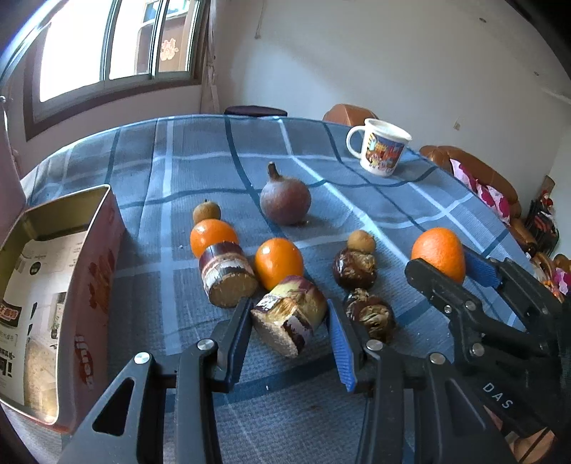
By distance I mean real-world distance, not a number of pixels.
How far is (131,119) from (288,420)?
1.70 metres

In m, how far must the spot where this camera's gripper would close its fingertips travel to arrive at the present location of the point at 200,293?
0.06

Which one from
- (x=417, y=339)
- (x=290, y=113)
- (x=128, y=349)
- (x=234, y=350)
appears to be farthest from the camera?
(x=290, y=113)

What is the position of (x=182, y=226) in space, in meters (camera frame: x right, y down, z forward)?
(-0.099, -0.018, 0.189)

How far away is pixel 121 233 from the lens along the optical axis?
0.16m

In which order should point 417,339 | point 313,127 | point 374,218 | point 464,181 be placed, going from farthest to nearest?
point 464,181
point 313,127
point 374,218
point 417,339

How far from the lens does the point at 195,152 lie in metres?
0.29

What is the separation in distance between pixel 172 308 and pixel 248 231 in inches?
3.92

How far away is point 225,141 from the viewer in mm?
322

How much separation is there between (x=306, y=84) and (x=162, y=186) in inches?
93.12

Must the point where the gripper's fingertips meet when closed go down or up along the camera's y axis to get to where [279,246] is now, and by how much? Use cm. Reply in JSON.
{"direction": "up", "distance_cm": 3.5}

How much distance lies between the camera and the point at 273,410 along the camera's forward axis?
0.307 feet

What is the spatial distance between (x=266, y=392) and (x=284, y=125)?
0.41m

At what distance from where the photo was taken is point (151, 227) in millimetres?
182

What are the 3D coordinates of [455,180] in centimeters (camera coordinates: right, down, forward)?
(33.9, -13.3, 33.3)

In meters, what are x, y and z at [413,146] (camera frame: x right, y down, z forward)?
(1.517, -1.195, 2.130)

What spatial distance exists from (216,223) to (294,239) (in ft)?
0.25

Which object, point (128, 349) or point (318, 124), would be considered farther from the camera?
point (318, 124)

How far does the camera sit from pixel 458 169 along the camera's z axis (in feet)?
5.47

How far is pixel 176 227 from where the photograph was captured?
0.19 m

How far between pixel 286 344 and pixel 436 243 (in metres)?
0.10

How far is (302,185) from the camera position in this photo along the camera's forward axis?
0.20 metres

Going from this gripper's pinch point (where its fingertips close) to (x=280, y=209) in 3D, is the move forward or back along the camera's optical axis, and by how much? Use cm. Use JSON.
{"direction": "forward", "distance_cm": 6.5}

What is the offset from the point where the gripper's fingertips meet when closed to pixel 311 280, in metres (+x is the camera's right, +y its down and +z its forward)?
(0.018, -0.008, 0.038)

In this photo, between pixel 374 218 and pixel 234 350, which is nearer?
pixel 234 350

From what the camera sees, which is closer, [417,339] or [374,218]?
[417,339]

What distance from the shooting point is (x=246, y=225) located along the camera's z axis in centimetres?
20.4
